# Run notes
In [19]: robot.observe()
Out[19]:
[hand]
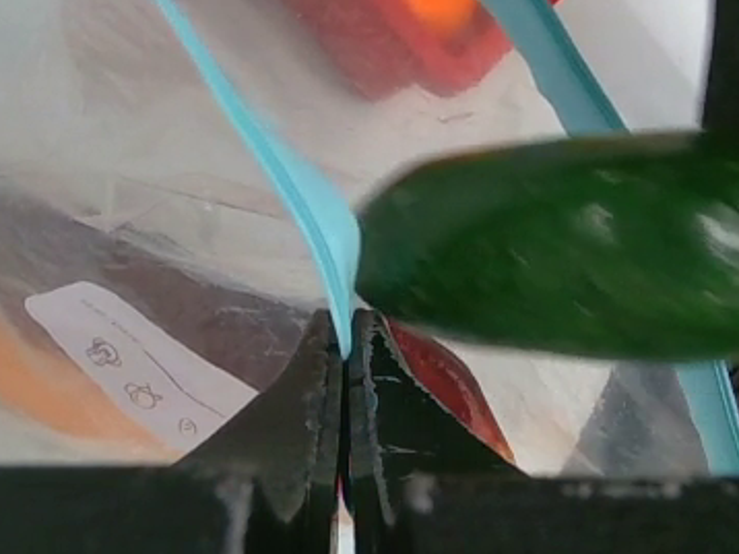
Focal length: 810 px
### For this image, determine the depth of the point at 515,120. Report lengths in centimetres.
44.4 cm

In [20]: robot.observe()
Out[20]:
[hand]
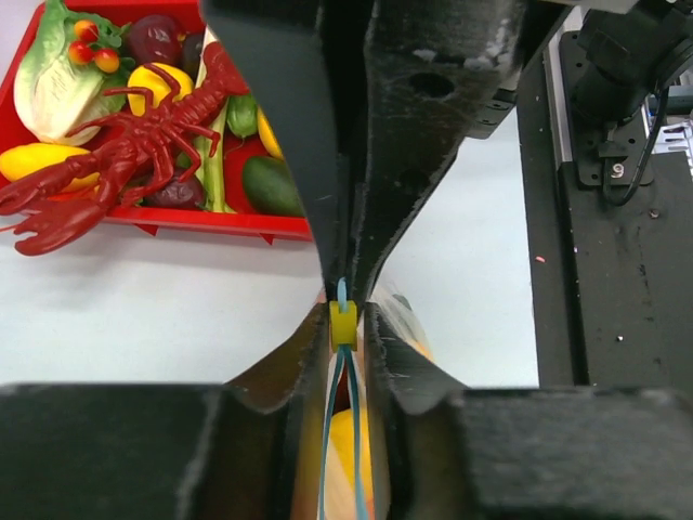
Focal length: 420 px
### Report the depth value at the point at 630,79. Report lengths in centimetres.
36.5 cm

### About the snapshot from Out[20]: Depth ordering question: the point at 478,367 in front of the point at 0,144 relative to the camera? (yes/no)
yes

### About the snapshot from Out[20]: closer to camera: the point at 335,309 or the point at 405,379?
the point at 405,379

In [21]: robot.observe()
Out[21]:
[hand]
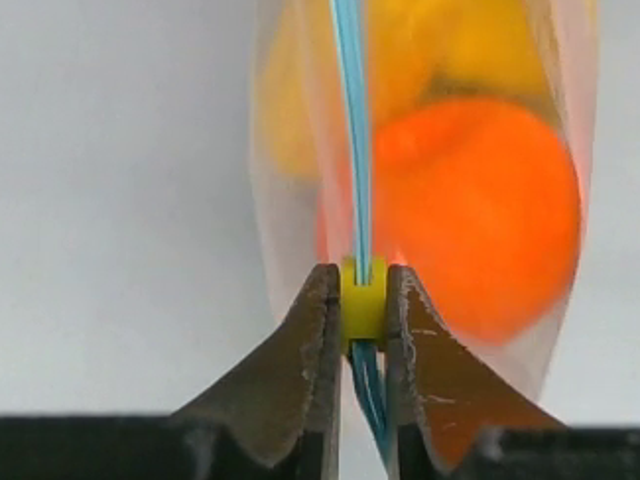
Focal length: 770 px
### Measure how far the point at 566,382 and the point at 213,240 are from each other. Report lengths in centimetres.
18.2 cm

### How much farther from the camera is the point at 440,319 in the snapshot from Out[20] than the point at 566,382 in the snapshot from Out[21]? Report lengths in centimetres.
7.4 cm

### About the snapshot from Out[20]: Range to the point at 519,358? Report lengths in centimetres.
39.6 cm

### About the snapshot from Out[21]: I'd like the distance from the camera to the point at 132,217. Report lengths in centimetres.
40.0 cm

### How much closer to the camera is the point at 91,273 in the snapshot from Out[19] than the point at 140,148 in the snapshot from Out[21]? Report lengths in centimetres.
9.2 cm

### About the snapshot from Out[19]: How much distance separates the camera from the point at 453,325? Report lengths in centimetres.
13.0 cm

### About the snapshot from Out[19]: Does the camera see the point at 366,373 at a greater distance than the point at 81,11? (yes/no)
no

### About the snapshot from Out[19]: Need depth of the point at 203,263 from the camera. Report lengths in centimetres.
32.3 cm

